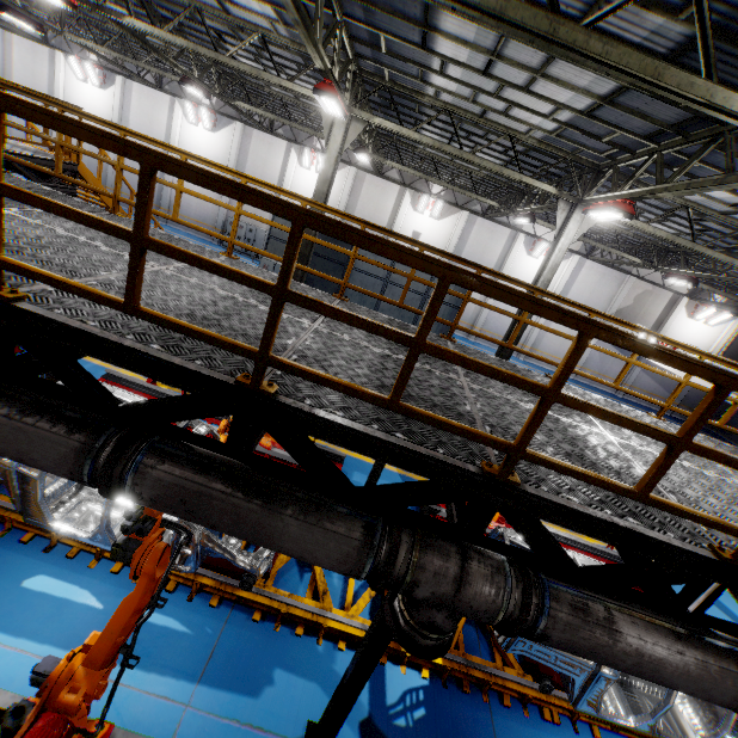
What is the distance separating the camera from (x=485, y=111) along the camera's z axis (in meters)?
10.4

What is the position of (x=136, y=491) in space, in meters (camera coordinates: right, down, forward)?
(-1.56, 0.82, 2.56)

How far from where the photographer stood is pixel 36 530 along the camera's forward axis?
215 inches

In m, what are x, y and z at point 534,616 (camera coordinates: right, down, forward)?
(1.17, 1.75, 2.68)

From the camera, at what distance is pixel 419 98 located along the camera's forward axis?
36.1 ft

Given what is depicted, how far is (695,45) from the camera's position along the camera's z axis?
520 centimetres

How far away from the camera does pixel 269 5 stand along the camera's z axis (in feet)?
29.7

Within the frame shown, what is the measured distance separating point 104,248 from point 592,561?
853 centimetres

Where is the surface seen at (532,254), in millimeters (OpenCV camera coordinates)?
(11149, -7785, 26136)

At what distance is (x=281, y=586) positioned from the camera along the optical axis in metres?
6.06

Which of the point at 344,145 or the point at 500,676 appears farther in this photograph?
the point at 344,145

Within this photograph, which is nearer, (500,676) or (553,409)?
(553,409)

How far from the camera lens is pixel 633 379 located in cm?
2836

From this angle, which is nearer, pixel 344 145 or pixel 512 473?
pixel 512 473

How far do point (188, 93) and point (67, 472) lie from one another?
100 ft

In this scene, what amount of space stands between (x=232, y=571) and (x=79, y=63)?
33.1 m

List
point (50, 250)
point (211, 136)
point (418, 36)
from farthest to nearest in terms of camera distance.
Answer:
1. point (211, 136)
2. point (418, 36)
3. point (50, 250)

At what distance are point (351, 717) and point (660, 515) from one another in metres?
4.45

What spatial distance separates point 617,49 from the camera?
427cm

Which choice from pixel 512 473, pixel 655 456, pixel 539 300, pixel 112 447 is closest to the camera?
pixel 539 300

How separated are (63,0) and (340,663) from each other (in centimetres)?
1601

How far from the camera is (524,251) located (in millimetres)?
26247

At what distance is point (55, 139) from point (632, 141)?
11590mm
